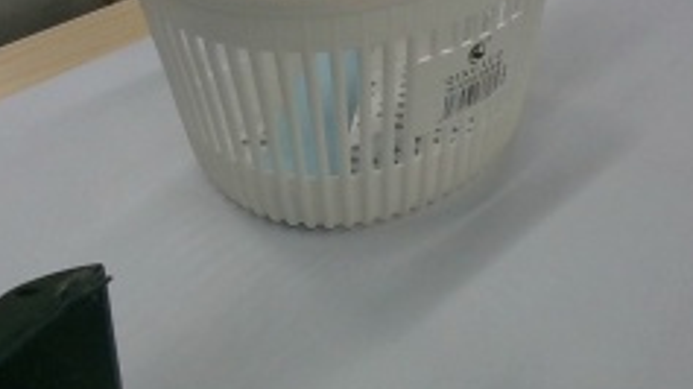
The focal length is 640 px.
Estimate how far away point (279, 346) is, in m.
0.219
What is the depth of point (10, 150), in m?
0.297
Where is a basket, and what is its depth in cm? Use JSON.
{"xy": [340, 77], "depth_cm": 19.3}
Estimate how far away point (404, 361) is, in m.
0.214
